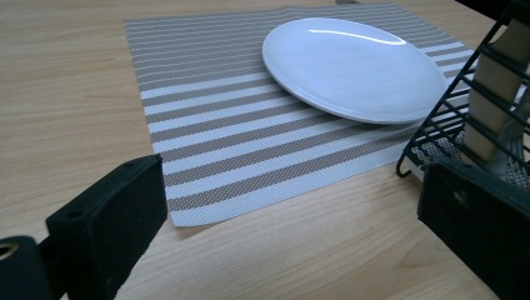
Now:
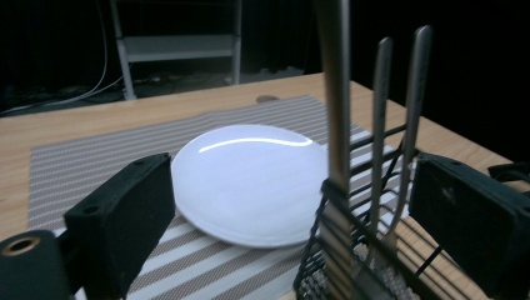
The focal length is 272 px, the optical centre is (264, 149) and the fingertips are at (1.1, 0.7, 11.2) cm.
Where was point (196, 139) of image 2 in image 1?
[283, 25]
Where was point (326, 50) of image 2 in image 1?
out of view
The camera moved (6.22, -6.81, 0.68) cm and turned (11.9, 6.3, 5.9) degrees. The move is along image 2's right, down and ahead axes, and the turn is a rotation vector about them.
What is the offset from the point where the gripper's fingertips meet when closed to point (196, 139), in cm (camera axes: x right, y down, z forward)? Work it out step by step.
In image 1: (283, 25)
Lens distortion: small
Without the rotation = (283, 25) rotated by (-11.9, -6.3, -5.9) degrees = (244, 88)
Parallax in y = 88 - 139 = -51 px
Pixels from centre = 88 - 149 = -61 px
Depth = (focal length * move down - pixels from centre * move ahead) / parallax = (272 * (-6.81) - (-61) * 0.68) / (-51) = (-1852.32 - (-41.48)) / (-51) = -1810.84 / (-51) = 35.5 cm
Right of the camera = (x - centre x) * depth / focal length = (196 - 264) * 35.5 / 272 = -8.9 cm
Down from the camera = (y - centre y) * depth / focal length = (139 - 149) * 35.5 / 272 = -1.3 cm
Offset = (right, down, depth) - fingertips = (-8.9, -1.3, 35.5) - (1.1, 0.7, 11.2) = (-10.0, -2.0, 24.3) cm
Between the fingers? no
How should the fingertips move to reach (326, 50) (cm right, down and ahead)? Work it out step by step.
In image 1: out of view, so can't triangulate
Estimated depth: about 11.6 cm
Right of the camera = (x - centre x) * depth / focal length = (326 - 264) * 11.6 / 272 = 2.6 cm
Down from the camera = (y - centre y) * depth / focal length = (50 - 149) * 11.6 / 272 = -4.2 cm
Offset = (right, down, depth) - fingertips = (2.6, -4.2, 11.6) - (1.1, 0.7, 11.2) = (1.5, -4.9, 0.4) cm
Between the fingers? no
